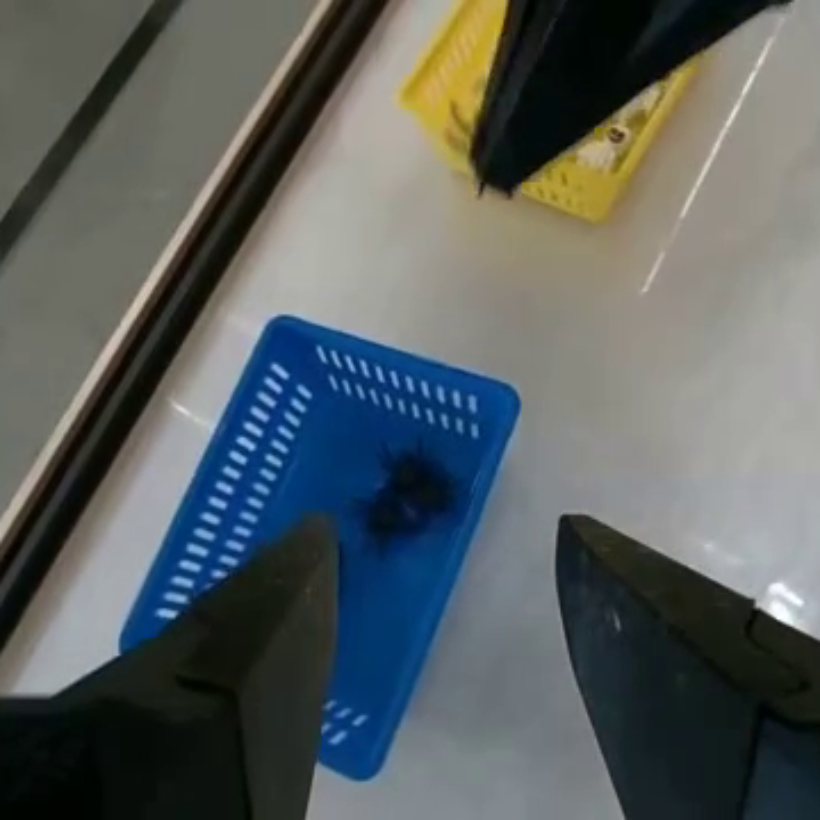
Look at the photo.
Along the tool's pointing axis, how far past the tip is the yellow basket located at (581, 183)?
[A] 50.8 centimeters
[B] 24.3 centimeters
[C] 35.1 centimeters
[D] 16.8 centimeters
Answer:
[B] 24.3 centimeters
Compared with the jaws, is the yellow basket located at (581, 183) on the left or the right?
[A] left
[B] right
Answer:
[B] right
